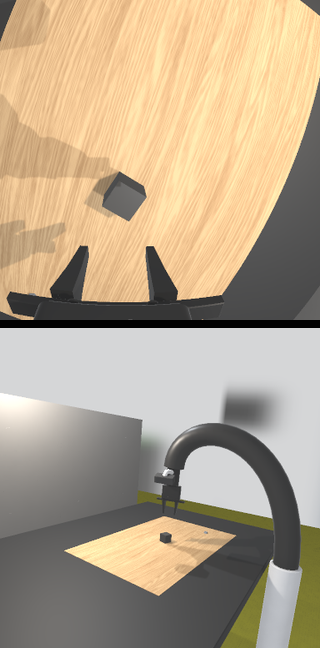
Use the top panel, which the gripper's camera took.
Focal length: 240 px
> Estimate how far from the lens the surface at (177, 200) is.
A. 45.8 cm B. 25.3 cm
B. 25.3 cm
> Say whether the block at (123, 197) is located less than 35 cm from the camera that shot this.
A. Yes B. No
A. Yes
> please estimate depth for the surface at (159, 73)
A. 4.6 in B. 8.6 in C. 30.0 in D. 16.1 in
B. 8.6 in
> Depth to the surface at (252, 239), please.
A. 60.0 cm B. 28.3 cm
B. 28.3 cm
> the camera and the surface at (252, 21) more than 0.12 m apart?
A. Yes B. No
A. Yes
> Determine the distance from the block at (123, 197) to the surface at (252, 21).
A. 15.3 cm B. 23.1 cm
B. 23.1 cm
